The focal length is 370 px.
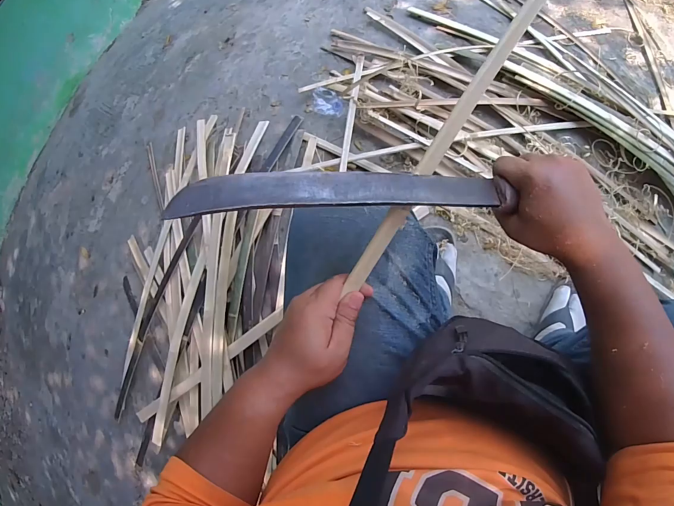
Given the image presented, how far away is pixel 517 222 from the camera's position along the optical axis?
0.986ft

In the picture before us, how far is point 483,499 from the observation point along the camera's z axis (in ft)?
0.765

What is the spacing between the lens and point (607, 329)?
0.242 m

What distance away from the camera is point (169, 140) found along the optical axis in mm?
962

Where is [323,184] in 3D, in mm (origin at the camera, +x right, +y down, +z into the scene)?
(-12, -54, 290)

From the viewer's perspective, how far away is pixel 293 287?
0.394 metres

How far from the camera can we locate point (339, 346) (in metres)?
0.328

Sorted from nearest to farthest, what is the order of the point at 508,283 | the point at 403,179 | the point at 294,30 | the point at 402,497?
the point at 402,497 → the point at 403,179 → the point at 508,283 → the point at 294,30

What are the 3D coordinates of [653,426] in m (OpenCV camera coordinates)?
(0.264, 0.149, 0.199)

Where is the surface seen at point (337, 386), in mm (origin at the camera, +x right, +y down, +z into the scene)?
(-2, 146, 388)

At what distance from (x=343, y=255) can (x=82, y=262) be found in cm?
97.8

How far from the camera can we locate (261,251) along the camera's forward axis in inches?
32.56

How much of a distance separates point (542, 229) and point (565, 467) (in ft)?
0.794

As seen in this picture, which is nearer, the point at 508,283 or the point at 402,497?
the point at 402,497

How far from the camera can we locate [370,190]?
0.951 feet

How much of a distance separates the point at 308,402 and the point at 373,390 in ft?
0.277

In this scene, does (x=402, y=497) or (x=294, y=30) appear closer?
(x=402, y=497)

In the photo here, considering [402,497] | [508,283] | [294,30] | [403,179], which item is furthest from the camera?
[294,30]

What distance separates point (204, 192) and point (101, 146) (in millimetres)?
1123

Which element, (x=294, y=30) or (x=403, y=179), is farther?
(x=294, y=30)

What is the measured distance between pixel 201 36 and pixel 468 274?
1.176m

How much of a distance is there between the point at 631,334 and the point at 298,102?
2.875 feet

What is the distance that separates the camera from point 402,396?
256 millimetres
